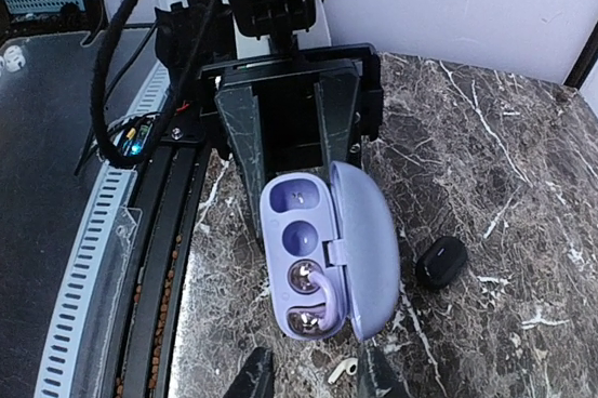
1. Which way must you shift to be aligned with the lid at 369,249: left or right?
Right
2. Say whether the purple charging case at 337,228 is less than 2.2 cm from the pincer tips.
Nope
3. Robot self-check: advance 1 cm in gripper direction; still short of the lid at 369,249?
Yep
